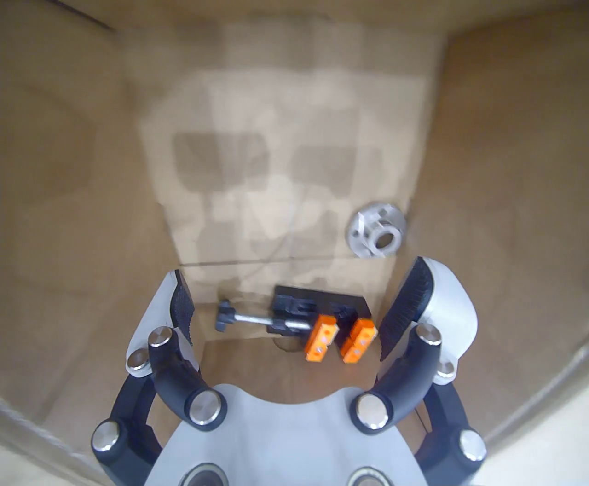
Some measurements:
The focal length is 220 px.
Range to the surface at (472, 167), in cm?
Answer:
Maybe 14.3 cm.
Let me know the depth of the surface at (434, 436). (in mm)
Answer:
Roughly 63 mm.
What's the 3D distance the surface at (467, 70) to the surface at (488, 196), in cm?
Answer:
They're about 8.8 cm apart.
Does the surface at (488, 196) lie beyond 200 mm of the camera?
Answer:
No
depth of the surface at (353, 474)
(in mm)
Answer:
About 50 mm from the camera.
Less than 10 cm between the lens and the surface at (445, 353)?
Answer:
Yes
